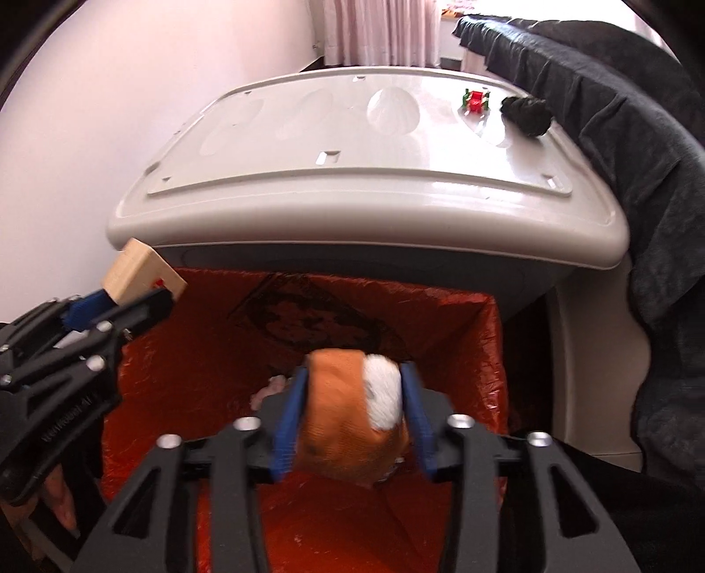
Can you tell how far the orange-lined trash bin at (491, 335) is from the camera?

19.0 centimeters

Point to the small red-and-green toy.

(475, 99)

